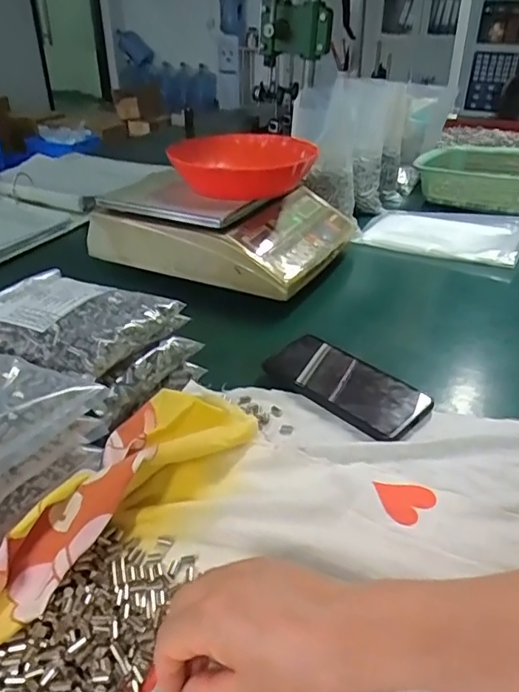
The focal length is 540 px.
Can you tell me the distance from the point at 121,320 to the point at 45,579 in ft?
0.717

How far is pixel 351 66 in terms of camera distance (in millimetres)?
1720

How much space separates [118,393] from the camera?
1.510 ft

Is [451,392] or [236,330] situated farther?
[236,330]

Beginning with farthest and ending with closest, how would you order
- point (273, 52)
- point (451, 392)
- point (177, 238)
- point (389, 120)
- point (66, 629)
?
point (273, 52), point (389, 120), point (177, 238), point (451, 392), point (66, 629)

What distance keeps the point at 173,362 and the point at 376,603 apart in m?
0.307

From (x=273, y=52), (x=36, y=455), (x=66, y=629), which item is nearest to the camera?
(x=66, y=629)

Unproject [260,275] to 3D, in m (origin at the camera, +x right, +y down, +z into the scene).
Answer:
(0.001, -0.087, 0.674)

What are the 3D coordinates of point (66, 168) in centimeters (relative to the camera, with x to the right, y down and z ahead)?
(-44.6, -41.3, 125.2)

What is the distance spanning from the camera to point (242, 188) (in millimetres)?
728

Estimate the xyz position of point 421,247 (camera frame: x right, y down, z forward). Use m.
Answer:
(0.256, -0.155, 0.857)

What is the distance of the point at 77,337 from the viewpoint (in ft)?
1.472

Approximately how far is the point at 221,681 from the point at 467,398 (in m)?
0.358

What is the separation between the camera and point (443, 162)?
3.435ft

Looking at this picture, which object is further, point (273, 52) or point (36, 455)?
point (273, 52)

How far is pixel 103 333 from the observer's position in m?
0.454

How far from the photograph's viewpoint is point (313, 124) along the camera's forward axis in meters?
0.943

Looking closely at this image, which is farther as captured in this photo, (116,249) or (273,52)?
(273,52)

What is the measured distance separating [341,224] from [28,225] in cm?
57.1

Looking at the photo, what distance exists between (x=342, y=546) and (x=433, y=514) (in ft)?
0.260

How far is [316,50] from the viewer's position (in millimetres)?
1377

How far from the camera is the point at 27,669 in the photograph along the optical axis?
304 mm

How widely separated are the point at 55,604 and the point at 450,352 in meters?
0.461
